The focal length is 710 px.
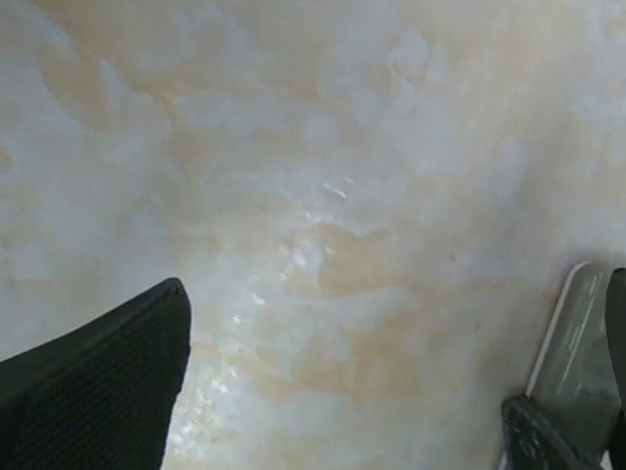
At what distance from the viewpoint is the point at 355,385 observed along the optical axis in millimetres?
286

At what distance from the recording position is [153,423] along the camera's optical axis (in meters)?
0.130

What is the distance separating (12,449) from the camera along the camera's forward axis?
82 mm

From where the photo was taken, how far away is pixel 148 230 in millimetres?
240

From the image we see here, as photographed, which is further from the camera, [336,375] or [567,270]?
[567,270]

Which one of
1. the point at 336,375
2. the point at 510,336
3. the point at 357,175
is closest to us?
the point at 357,175

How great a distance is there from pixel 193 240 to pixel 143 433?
126 mm

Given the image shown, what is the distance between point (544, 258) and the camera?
0.994 feet

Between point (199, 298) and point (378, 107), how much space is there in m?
0.092

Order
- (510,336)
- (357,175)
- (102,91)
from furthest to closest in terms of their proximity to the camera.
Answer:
(510,336)
(357,175)
(102,91)

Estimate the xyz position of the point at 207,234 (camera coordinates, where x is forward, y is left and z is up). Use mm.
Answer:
(247, 34, 1)

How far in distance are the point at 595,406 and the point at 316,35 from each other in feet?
0.688

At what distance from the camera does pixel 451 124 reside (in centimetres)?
26.8

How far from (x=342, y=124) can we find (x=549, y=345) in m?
0.147

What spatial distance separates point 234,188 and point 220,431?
0.299 feet

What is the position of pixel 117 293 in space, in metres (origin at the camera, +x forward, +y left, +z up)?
(0.243, 0.063, -0.019)

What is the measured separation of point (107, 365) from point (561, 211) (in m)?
0.238

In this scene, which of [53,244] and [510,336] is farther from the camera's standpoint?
[510,336]

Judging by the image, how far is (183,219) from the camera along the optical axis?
0.244 meters

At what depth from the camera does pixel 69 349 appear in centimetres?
10.6

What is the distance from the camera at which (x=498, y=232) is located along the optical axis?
0.953ft

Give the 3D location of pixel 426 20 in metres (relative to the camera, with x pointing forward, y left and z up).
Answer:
(0.253, -0.042, 0.078)
